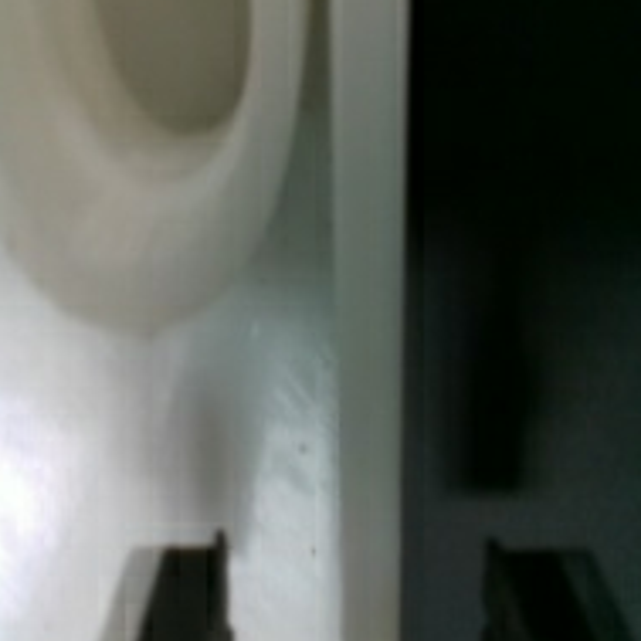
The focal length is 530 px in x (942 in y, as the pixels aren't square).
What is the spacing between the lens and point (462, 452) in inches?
3.82

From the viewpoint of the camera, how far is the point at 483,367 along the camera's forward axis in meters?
0.093

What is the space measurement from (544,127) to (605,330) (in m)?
0.024

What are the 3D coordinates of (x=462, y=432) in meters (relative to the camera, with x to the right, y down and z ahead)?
(0.025, 0.011, 0.096)

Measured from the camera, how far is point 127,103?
0.080 m

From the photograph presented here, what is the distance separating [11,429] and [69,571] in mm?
19

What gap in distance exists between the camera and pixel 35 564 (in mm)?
103

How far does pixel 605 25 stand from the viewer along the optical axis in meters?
0.079

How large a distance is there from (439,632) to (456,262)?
0.141 feet

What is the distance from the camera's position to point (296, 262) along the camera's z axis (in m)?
0.088

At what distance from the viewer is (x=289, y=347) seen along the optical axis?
0.091m

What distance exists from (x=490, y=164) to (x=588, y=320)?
0.024 metres

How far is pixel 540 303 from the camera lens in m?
0.090

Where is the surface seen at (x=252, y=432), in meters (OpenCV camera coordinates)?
(-0.012, 0.011, 0.095)

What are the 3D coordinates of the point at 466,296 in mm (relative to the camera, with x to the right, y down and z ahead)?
(24, -2, 90)

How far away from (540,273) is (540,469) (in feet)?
0.071

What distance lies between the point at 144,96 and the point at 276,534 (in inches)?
1.94

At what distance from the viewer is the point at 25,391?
9.4cm
